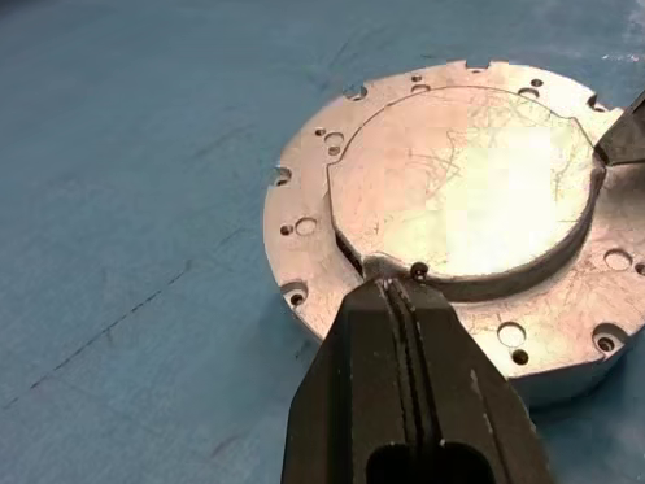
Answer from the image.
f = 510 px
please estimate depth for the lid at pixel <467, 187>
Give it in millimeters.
121 millimeters.
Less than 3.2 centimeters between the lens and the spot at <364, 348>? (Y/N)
N.
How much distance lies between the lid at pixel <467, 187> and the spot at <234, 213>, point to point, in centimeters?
9.0 centimeters.
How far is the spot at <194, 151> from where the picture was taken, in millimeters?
216 millimeters.
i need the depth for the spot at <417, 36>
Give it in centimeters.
27.2 centimeters.
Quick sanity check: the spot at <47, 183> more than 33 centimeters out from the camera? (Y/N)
N.
